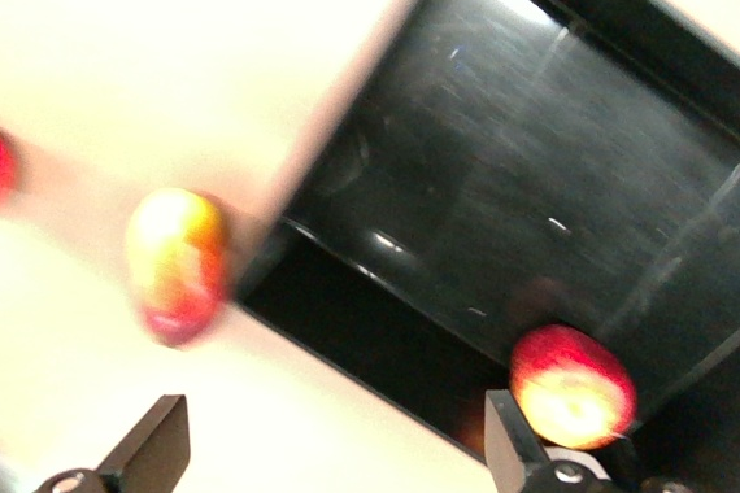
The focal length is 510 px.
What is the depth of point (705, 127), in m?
0.304
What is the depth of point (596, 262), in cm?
34.3
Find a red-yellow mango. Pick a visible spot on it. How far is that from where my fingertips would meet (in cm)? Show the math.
Where the fingertips would meet: pixel (339, 403), depth: about 16.4 cm
Red-yellow mango: pixel (177, 265), depth: about 34.7 cm
Ahead = object depth - fingertip depth = 34.7 - 16.4 = 18.3 cm
Right of the fingertips: about -12.4 cm
Down from the fingertips: about -2.6 cm
Distance = sqrt(ahead^2 + right^2 + down^2) = sqrt(18.3^2 + (-12.4)^2 + (-2.6)^2) = 22.3 cm
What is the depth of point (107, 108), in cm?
36.1
